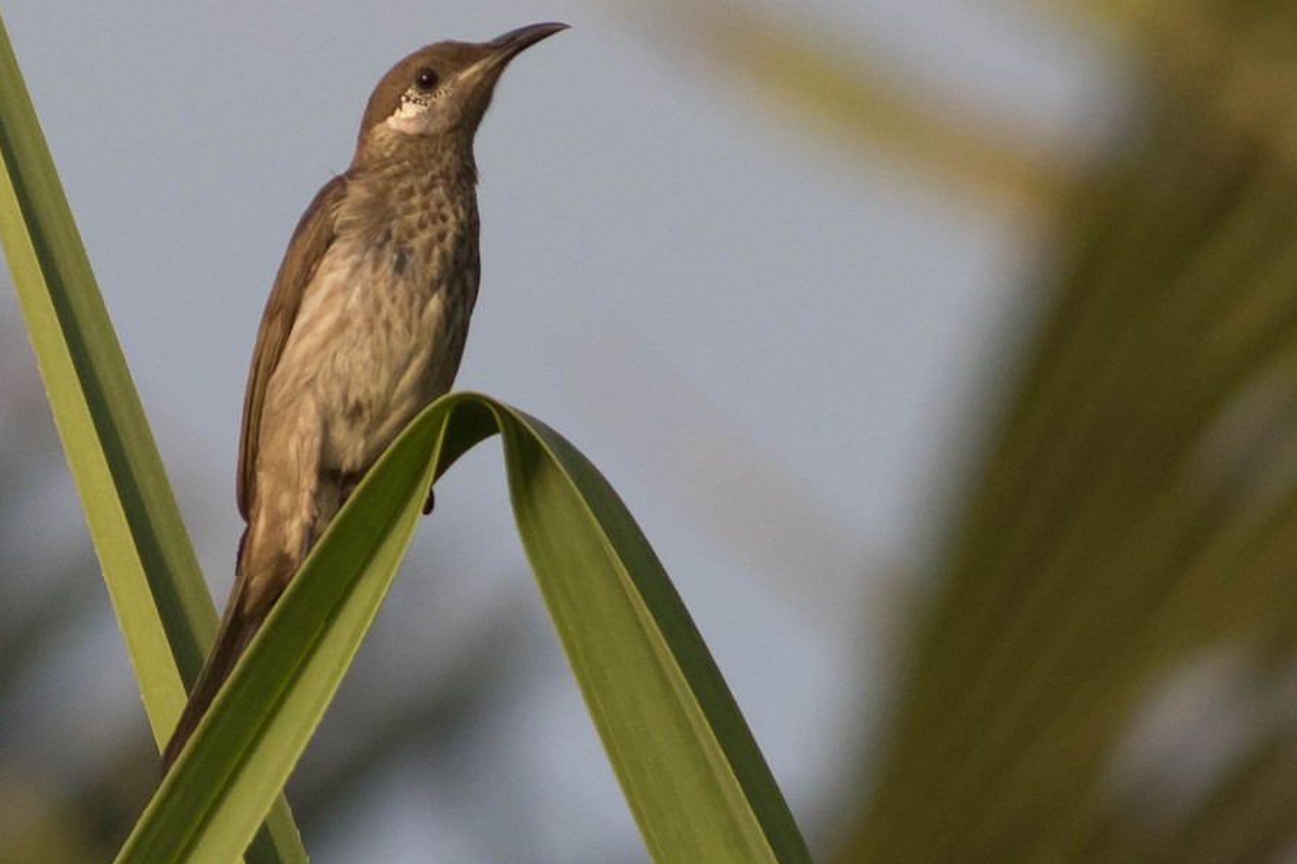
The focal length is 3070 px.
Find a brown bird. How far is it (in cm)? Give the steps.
Location: (359, 324)
Opposite edges: (167, 767), (474, 44)
Apparent span = sqrt((474 - 167)**2 + (767 - 44)**2) = 785 px
Real span ~ 20.0 cm
Distance from the camera = focal length * real span / apparent span = 3070 * 20.0 / 785 = 78.2 cm
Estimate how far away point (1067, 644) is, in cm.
51.7
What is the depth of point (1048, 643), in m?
0.52
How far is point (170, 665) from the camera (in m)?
0.44
